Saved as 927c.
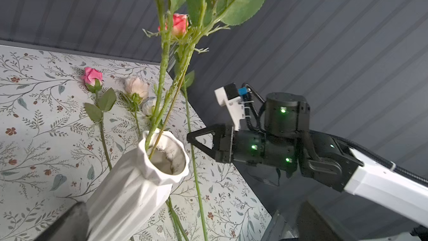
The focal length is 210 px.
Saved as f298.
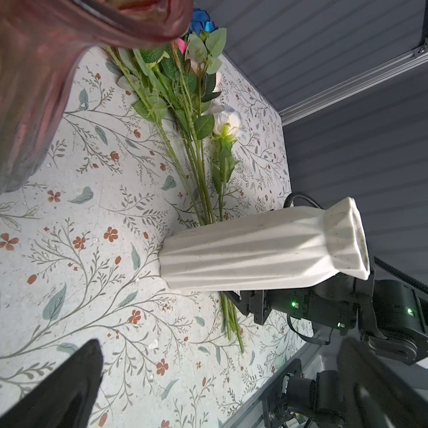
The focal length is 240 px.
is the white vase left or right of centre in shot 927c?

left

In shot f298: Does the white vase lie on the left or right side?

right

